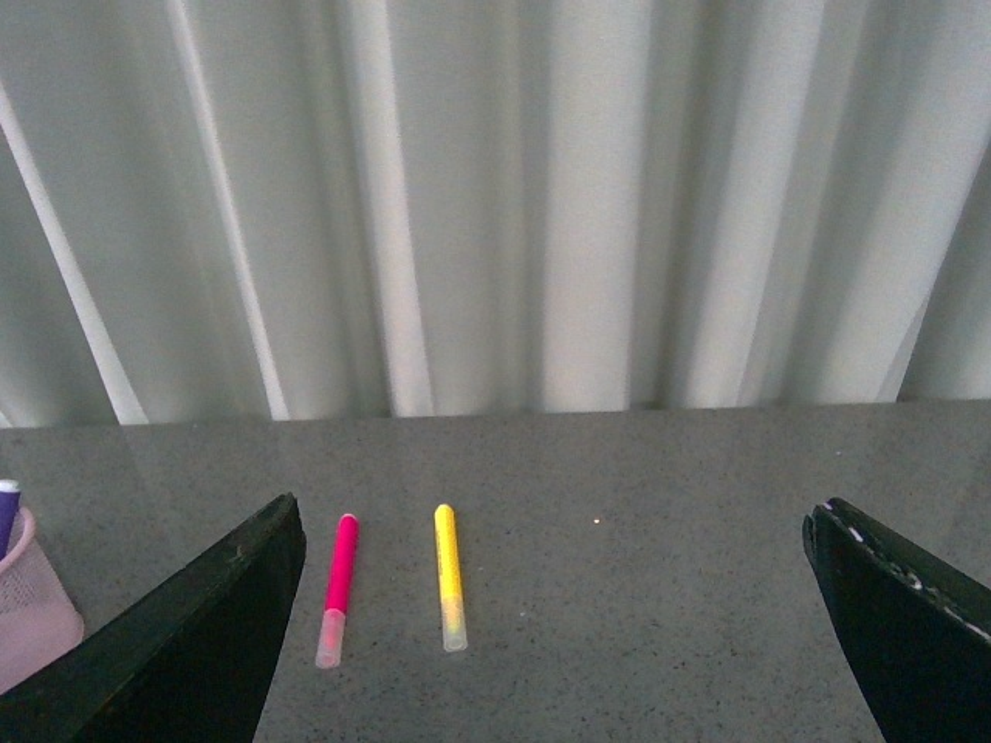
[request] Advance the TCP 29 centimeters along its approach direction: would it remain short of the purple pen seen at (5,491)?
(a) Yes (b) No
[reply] b
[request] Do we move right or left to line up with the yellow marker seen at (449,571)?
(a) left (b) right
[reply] a
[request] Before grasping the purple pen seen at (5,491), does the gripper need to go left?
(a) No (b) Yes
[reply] b
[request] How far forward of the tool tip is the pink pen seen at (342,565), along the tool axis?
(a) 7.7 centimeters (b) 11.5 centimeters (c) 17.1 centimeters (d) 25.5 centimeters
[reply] d
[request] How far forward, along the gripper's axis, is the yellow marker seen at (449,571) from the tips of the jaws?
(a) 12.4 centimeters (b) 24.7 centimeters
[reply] b
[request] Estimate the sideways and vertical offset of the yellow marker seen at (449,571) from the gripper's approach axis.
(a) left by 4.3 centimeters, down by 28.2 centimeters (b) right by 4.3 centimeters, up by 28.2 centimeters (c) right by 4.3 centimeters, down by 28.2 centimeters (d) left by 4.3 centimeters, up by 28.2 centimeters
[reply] a
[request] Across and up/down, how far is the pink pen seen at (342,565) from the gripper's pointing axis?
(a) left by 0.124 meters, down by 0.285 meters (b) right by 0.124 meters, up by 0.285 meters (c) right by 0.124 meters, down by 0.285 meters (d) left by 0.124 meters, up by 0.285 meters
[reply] a
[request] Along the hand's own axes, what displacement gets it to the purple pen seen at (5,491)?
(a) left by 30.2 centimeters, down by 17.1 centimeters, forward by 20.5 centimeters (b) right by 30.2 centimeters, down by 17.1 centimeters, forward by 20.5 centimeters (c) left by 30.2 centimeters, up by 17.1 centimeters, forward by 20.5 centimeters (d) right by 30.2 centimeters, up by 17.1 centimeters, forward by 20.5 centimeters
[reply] a
